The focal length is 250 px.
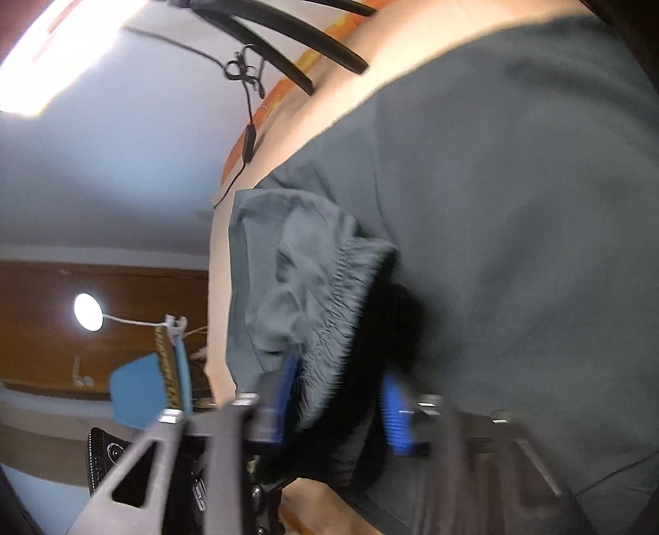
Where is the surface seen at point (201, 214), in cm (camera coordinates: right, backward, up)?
(-49.5, -85.1, 26.0)

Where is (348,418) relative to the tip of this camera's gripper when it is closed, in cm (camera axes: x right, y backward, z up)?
(0.6, 3.5, -2.1)

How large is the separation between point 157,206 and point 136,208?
0.305ft

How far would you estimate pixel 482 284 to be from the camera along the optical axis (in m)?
0.084

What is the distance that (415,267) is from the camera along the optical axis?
0.356ft

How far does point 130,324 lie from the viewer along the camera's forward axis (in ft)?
3.271

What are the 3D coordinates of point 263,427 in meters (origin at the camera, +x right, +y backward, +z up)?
(-0.020, -0.063, -0.043)

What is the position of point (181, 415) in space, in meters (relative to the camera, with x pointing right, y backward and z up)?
(-0.048, -0.062, -0.043)

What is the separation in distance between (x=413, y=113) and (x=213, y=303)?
0.451m

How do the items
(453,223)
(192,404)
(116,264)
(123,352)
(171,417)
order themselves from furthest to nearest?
1. (116,264)
2. (123,352)
3. (192,404)
4. (453,223)
5. (171,417)

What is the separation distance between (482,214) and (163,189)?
2.717 ft

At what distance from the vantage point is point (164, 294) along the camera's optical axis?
124.4cm

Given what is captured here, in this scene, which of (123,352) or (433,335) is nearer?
(433,335)

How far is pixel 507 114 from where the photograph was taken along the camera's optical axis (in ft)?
0.229

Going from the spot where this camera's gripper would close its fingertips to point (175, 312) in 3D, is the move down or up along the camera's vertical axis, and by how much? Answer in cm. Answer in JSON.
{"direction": "down", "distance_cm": 14.0}

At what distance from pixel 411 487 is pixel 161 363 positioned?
2.880 ft

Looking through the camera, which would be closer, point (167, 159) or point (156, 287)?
point (167, 159)

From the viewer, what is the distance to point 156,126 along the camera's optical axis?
0.350 metres

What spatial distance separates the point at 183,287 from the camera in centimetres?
134.7

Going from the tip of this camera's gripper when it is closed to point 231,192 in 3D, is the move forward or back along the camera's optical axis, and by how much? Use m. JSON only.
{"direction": "forward", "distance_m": 0.265}

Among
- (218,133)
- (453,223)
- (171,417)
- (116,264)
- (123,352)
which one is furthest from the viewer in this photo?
(116,264)

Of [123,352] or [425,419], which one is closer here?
[425,419]

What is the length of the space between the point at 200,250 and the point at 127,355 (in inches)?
29.39

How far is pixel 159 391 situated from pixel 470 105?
46.71 inches

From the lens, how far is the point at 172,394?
0.611 metres

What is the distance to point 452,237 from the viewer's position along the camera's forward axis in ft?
0.314

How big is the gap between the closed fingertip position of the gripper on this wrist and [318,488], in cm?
12.8
